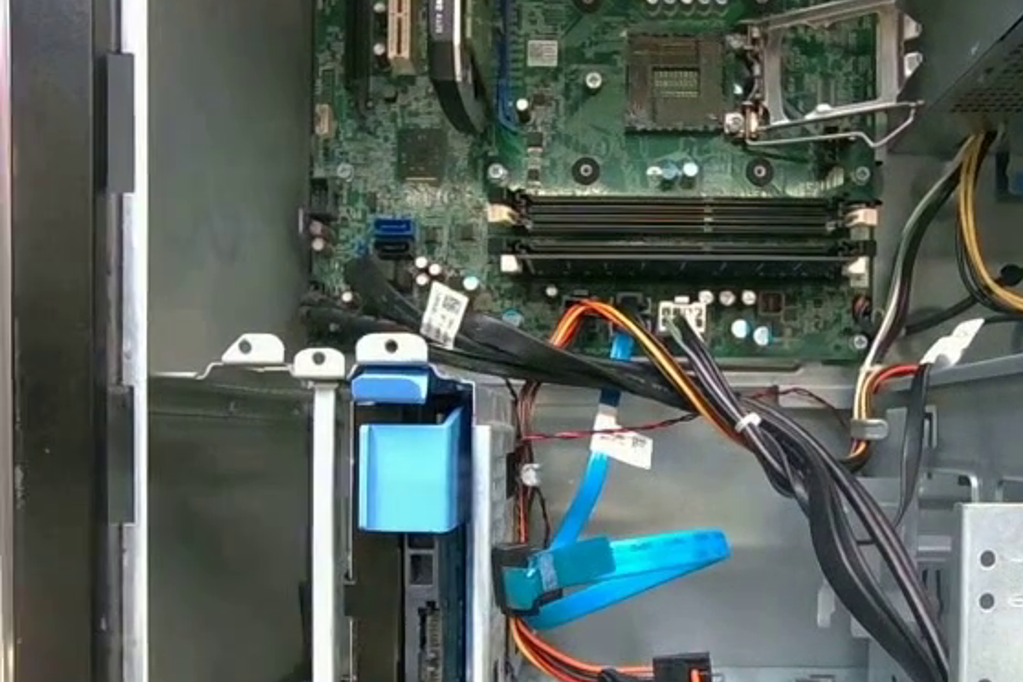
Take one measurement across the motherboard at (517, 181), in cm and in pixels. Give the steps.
True span: about 24.1 cm
Edges: (312, 181), (877, 181)
Span in the image = 877 - 312 = 565 px
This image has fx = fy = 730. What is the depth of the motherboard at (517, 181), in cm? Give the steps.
Distance from the camera = focal length * true span / span in the image = 730 * 24.1 / 565 = 31.1 cm
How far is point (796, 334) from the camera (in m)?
0.313
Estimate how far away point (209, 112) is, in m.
0.223
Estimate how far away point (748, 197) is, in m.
0.307
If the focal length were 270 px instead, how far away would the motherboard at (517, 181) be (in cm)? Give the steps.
Distance from the camera = focal length * true span / span in the image = 270 * 24.1 / 565 = 11.5 cm
